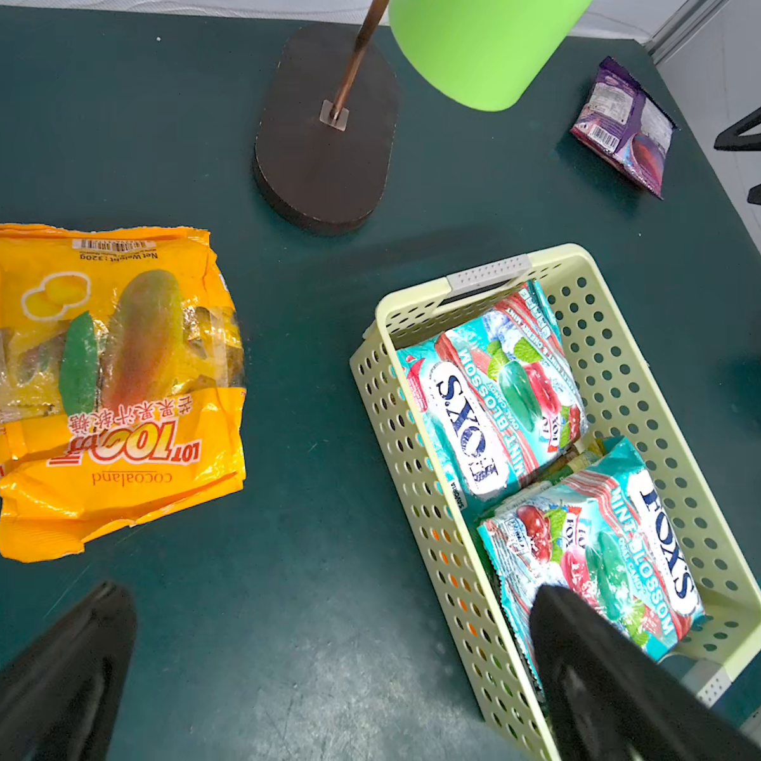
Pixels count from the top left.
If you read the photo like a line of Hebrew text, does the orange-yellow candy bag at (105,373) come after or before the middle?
after

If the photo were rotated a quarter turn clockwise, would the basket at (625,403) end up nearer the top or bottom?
bottom

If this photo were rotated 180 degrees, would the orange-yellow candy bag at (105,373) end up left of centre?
no

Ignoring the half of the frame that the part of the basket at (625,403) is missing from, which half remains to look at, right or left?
right

